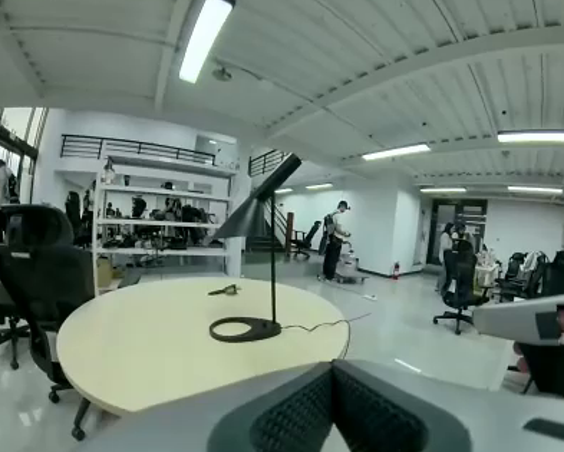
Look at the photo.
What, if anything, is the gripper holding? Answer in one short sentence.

The gripper isn't holding anything.

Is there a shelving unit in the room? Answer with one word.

Yes

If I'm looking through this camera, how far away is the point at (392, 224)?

4.94 meters

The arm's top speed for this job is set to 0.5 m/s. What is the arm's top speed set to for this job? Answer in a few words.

0.5 m/s

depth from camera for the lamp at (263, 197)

0.63 meters

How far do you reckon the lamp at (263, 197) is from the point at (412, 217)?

5.72 meters

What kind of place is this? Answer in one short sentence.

It is a large indoor workspace with white walls and a shiny floor.

